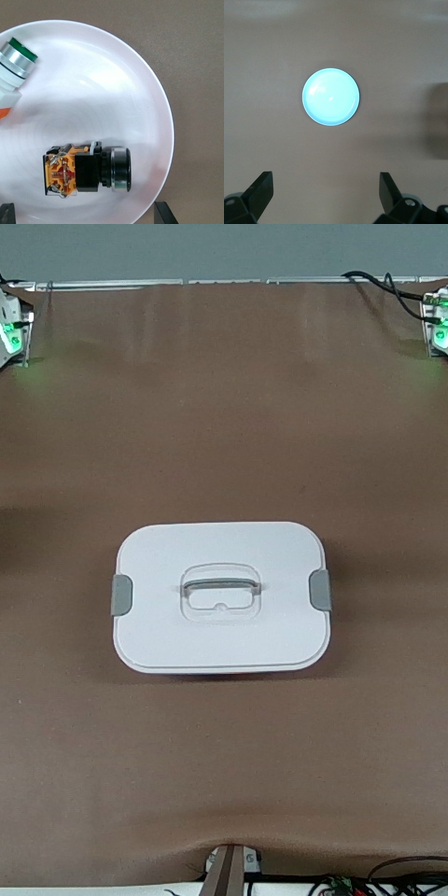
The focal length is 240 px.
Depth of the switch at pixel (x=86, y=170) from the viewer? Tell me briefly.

Estimated at 17.9 cm.

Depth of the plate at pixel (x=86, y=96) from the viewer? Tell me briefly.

Estimated at 19.5 cm.

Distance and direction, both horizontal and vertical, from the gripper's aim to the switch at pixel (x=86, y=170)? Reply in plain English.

0.1 cm right and 2.0 cm up to line up with the switch at pixel (x=86, y=170).

